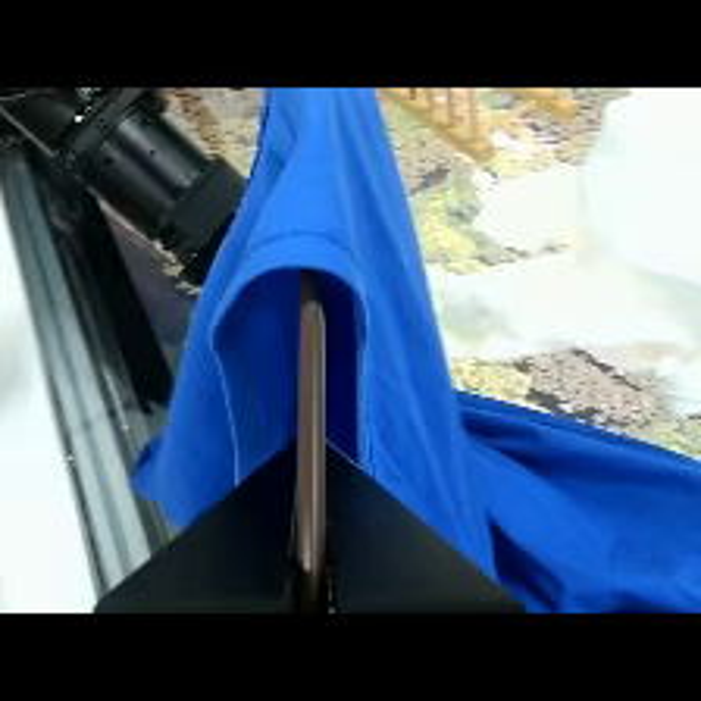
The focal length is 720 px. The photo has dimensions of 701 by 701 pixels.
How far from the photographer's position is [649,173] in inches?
22.76

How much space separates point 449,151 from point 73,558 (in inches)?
20.55

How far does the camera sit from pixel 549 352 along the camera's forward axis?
533mm

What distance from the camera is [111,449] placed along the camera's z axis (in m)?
0.569

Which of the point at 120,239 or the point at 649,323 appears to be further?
the point at 120,239

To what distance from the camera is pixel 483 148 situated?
0.708 meters

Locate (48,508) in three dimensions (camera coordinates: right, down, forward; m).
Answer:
(-0.194, 0.091, 0.547)

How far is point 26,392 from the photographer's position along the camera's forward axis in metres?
0.634

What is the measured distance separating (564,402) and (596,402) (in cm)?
2.0

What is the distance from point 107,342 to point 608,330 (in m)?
0.421

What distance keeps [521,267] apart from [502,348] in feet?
0.303

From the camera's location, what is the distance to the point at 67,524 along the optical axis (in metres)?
0.533

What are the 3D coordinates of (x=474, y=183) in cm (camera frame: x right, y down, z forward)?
(16.2, -19.7, 68.5)

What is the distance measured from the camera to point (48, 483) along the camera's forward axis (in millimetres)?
562

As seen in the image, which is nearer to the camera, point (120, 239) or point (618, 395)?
point (618, 395)

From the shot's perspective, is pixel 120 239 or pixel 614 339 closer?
pixel 614 339

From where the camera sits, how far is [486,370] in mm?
535

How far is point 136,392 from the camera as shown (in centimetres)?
60.2

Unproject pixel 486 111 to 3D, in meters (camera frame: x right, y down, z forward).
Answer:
(0.192, -0.292, 0.755)

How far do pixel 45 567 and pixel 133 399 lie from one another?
15.2cm

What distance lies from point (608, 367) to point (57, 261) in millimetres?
548
